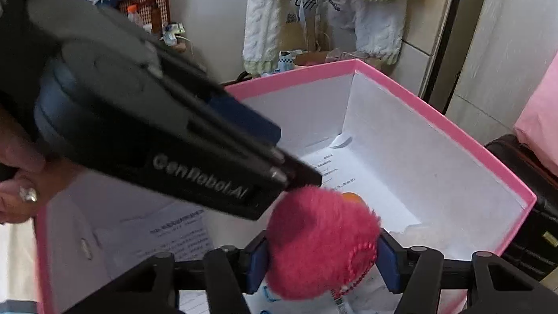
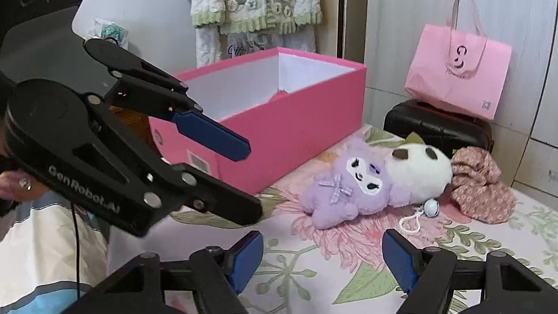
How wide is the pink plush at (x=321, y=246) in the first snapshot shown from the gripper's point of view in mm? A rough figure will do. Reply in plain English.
It's about 49 mm across.
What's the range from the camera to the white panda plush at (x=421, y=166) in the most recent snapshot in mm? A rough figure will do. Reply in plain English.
The camera is 313 mm from the white panda plush at (x=421, y=166) in the most recent snapshot.
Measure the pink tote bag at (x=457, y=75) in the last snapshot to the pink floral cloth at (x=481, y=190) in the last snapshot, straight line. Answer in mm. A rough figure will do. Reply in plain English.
660 mm
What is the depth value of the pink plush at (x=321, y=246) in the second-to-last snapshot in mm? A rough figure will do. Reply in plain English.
Depth: 123 mm.
